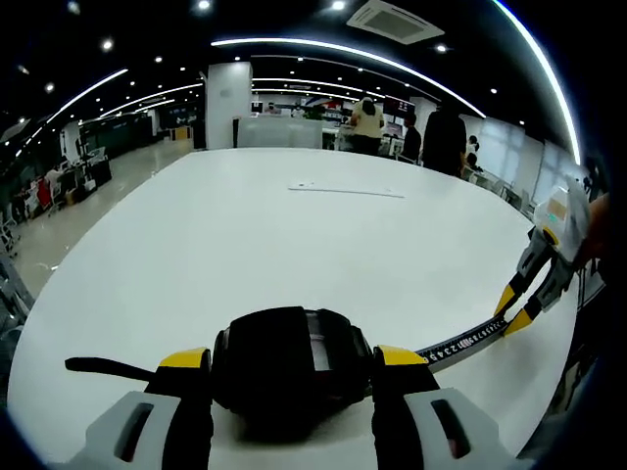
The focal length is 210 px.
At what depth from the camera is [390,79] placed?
4.415m

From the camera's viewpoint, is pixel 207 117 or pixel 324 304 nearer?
pixel 324 304

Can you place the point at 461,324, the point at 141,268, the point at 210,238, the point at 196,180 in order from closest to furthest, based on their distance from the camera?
the point at 461,324 → the point at 141,268 → the point at 210,238 → the point at 196,180

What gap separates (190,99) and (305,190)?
679.5 cm

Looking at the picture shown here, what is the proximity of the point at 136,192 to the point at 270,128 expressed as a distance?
85.0cm

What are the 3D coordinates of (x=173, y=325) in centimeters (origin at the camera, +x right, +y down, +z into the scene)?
(-12.3, 7.2, 15.9)

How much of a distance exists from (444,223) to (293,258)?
0.344 meters

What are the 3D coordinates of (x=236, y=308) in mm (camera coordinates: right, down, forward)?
(-64, 57, 185)

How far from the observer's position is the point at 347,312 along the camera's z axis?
191mm

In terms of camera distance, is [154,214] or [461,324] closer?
[461,324]

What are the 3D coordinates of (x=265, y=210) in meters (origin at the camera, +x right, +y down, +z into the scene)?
(-0.067, -0.067, 0.348)

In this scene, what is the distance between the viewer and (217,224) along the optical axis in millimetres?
304

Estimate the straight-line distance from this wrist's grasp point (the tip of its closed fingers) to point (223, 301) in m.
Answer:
0.113

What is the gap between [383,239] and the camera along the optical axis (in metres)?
0.301

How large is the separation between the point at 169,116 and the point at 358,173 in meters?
6.898

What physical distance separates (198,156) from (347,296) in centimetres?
85.9

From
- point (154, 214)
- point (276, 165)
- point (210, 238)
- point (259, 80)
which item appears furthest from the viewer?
point (259, 80)

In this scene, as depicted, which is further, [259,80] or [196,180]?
[259,80]

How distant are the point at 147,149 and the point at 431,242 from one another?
6348 mm

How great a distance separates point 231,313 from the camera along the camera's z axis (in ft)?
0.593

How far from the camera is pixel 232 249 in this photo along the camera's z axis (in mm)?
257

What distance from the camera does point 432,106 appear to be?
14.698ft

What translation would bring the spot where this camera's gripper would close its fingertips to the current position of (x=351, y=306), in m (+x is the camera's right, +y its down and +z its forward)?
(0.043, -0.001, 0.081)

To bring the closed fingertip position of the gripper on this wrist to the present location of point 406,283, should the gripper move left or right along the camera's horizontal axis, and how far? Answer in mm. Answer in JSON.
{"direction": "right", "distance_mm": 118}

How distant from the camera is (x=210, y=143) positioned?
4401mm

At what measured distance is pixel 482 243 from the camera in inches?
12.84

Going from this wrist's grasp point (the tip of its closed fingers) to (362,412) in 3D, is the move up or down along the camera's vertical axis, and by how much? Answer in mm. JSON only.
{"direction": "down", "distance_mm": 62}
